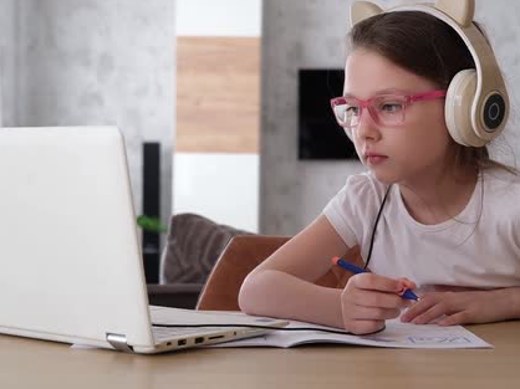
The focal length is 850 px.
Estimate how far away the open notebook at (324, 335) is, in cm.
103.2
